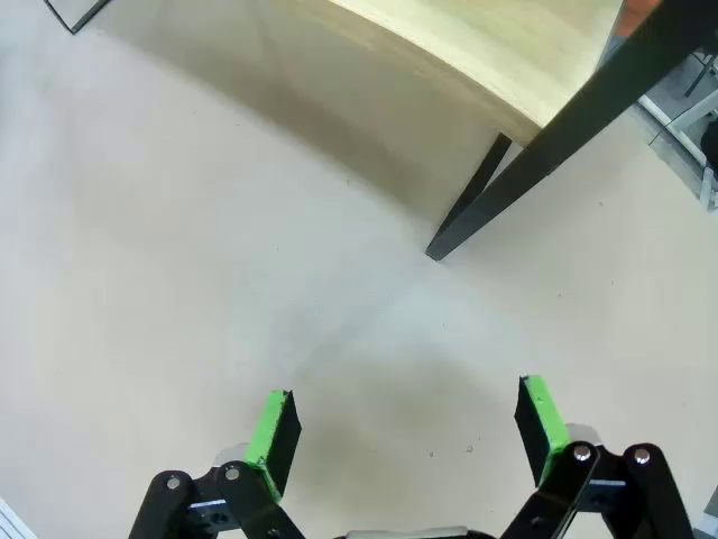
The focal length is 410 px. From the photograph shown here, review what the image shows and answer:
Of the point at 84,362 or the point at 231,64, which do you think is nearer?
the point at 84,362

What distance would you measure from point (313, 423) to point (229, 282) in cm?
9.8

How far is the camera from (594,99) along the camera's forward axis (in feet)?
0.257

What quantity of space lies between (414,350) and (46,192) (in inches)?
11.32

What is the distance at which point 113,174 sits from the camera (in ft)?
0.804

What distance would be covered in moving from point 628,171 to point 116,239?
1.217ft

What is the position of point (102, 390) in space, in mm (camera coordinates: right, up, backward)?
(-162, -72, -228)

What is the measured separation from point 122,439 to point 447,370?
21.2cm

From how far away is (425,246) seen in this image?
0.794ft

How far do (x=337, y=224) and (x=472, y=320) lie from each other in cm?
10.0

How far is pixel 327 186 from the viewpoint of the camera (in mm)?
245

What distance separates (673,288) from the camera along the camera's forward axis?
9.49 inches

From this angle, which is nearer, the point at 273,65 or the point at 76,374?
the point at 76,374

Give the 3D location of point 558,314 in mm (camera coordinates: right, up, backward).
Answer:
(133, -22, -239)

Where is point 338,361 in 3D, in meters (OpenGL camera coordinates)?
(-0.007, -0.046, -0.234)

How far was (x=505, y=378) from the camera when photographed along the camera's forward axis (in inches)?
9.20

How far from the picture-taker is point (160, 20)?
0.262 m

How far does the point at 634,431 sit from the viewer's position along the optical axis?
0.751 ft

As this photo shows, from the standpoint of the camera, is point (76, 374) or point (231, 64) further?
point (231, 64)

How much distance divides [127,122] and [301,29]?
0.471 feet

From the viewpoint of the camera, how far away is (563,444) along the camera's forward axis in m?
0.090
